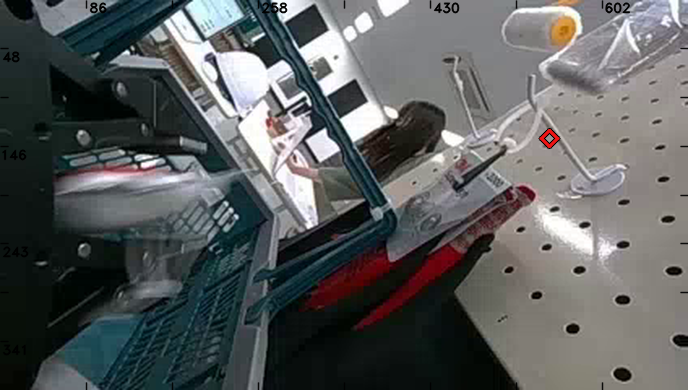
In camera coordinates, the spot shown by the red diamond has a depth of 33.3 cm.
